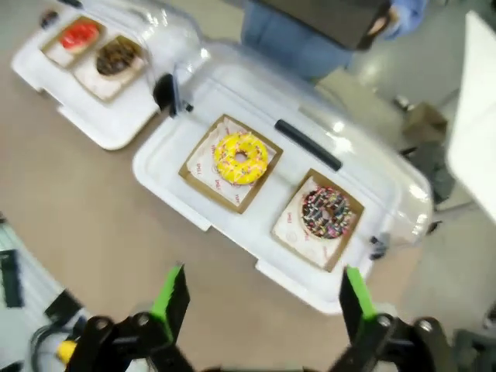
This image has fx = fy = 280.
Q1. I'd like to know the width of the yellow donut at (236, 172). Use centimeters.
A1. 9.2 centimetres

Q2. depth from camera for the red-iced donut at (78, 36)
Use centimeters.
A2. 49.4 centimetres

Q3. Report the depth value at the dark sprinkled donut at (328, 216). Use centimeters.
A3. 47.6 centimetres

